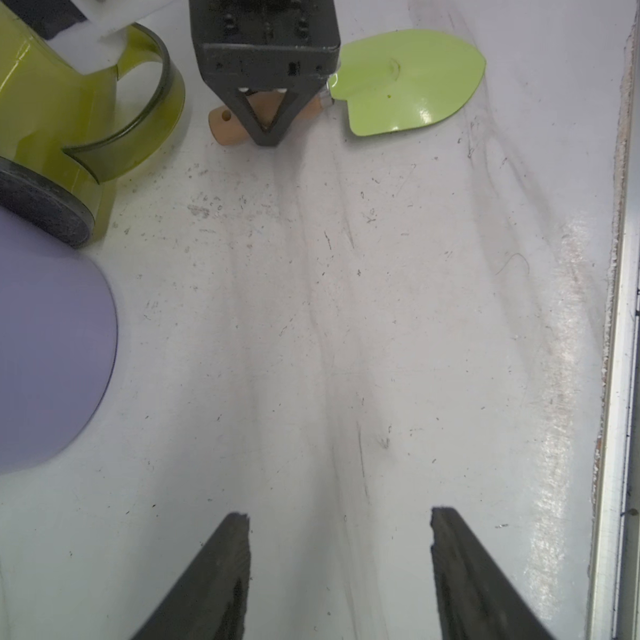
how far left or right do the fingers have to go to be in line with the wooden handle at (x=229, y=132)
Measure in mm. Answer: left 65 mm
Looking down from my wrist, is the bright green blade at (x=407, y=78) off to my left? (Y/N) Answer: N
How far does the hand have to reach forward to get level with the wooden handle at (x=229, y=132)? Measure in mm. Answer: ~213 mm
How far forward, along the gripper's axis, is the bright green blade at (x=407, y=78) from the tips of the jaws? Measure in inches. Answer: ~8.5 in
